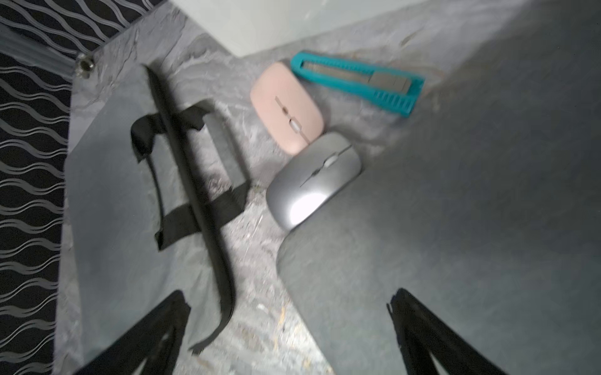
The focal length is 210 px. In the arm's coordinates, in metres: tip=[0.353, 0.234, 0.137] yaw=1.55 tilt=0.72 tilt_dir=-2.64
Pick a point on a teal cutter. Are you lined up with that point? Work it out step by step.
Teal cutter: at (357, 81)
Where the gripper would land if lowered straight down: (340, 265)
Gap right in the image ≈ 0.019 m
Gap up in the image ≈ 0.158 m
Image right, in the arm's axes = (cos(yaw), sin(yaw)) = (cos(1.55), sin(1.55)) = (0.021, 1.000)
Image up, in the arm's axes = (-sin(yaw), cos(yaw)) = (-1.000, 0.021)
Move = gap right × image right + gap up × image up = 0.019 × (0.021, 1.000) + 0.158 × (-1.000, 0.021) = (-0.158, 0.022) m
Goal = tip + move = (0.353, 0.234) + (-0.158, 0.022) = (0.195, 0.256) m
Distance to move = √((-0.158)² + 0.022²) = 0.160 m
Lined up (within 0.02 m)? 0.160 ≥ 0.02, so no
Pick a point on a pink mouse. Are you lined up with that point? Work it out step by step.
Pink mouse: at (286, 106)
Where the gripper would land if lowered straight down: (340, 265)
Gap right in the image ≈ -0.050 m
Gap up in the image ≈ 0.143 m
Image right, in the arm's axes = (cos(yaw), sin(yaw)) = (cos(1.55), sin(1.55)) = (0.021, 1.000)
Image up, in the arm's axes = (-sin(yaw), cos(yaw)) = (-1.000, 0.021)
Move = gap right × image right + gap up × image up = -0.050 × (0.021, 1.000) + 0.143 × (-1.000, 0.021) = (-0.144, -0.047) m
Goal = tip + move = (0.353, 0.234) + (-0.144, -0.047) = (0.209, 0.187) m
Distance to move = √((-0.144)² + (-0.047)²) = 0.151 m
Lined up (within 0.02 m)? 0.151 ≥ 0.02, so no
